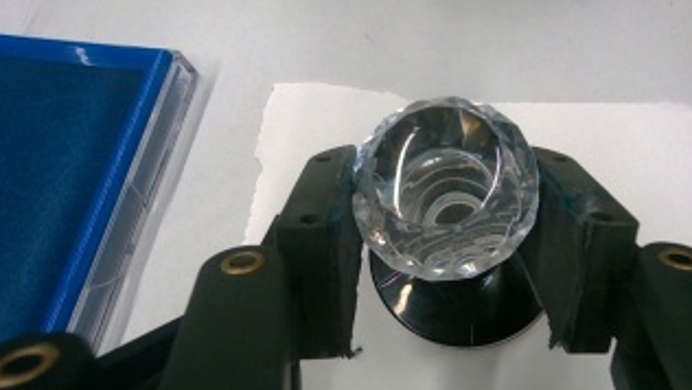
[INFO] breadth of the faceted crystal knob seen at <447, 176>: 37 millimeters.
